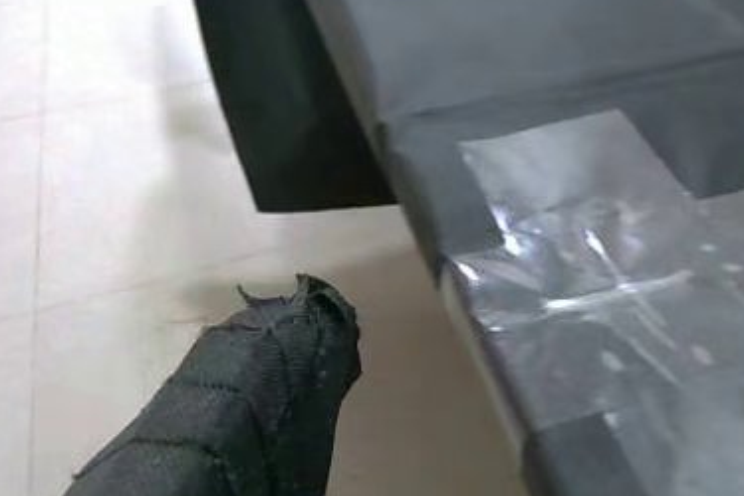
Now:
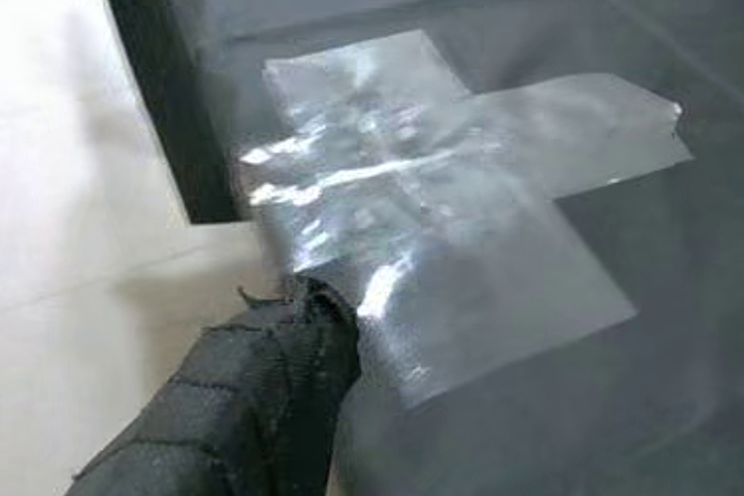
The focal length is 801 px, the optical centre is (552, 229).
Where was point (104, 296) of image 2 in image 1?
[175, 292]
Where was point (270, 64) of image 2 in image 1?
[464, 149]
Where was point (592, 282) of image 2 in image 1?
out of view
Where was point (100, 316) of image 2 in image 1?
[174, 316]
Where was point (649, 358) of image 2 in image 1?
out of view
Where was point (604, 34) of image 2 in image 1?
out of view
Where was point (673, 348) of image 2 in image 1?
out of view
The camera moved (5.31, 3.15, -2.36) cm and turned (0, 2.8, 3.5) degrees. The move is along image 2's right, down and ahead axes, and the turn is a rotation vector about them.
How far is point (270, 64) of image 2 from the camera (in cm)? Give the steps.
Same point in image 1: (464, 149)
Lens distortion: small
Corrected for the turn = (464, 149) rotated by (0, -2.8, -3.5) degrees = (419, 155)
Shift in x = 419 - 270 = 149 px
Pixels from centre = 419 - 552 = -133 px
Depth = (focal length * move right - pixels from centre * move ahead) / shift = (801 * 5.31 - (-133) * (-2.36)) / 149 = (4253.31 - 313.88) / 149 = 3939.43 / 149 = 26.4 cm
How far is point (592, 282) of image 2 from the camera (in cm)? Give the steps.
Same point in image 1: out of view, so can't triangulate
Depth by eye ≈ 18.7 cm
